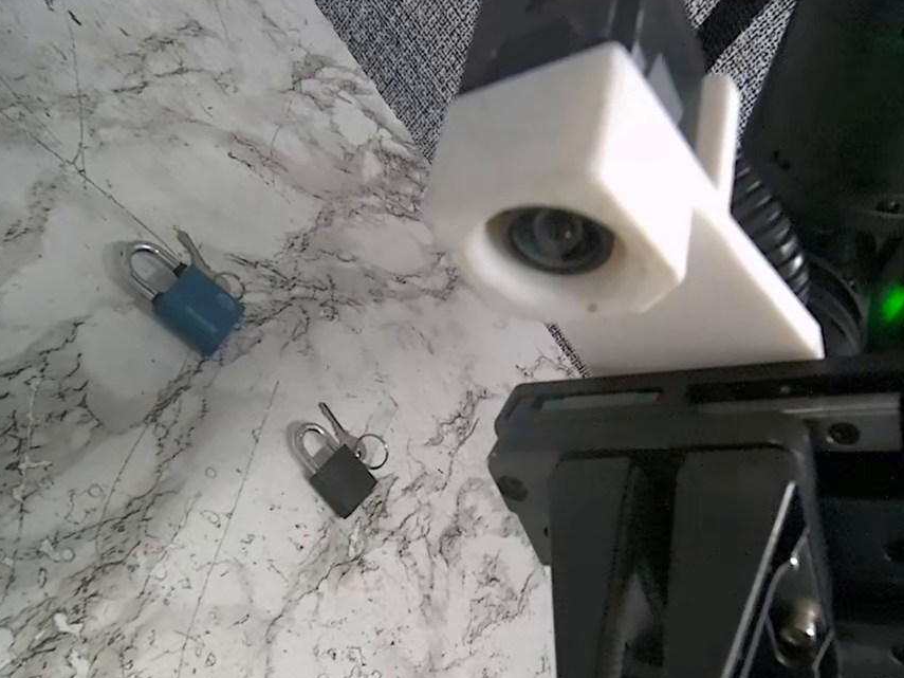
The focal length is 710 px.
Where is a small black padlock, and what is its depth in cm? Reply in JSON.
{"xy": [343, 470], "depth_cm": 39.1}
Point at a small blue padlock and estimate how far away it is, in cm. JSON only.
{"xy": [202, 311], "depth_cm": 36.2}
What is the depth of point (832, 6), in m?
0.16
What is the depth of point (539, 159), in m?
0.09
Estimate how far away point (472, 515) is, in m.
0.47
